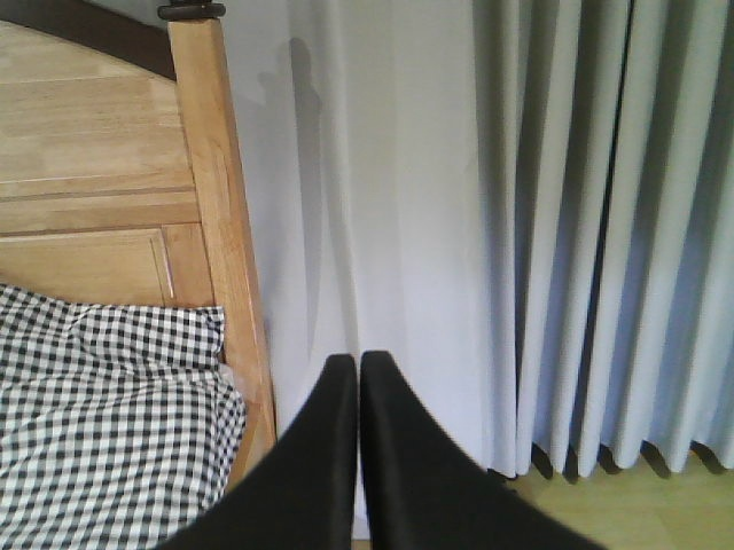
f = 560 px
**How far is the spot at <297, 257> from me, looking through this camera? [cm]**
The depth is 104.0 cm.

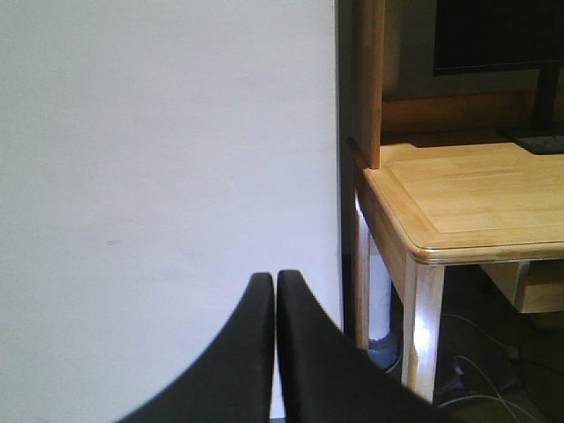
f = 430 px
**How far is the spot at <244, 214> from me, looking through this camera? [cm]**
The depth is 84.5 cm.

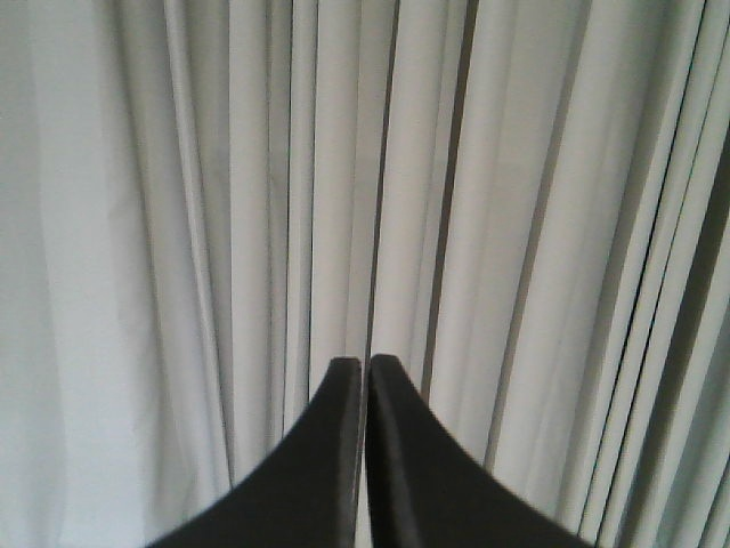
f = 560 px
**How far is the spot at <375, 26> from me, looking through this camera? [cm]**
The depth is 79.7 cm.

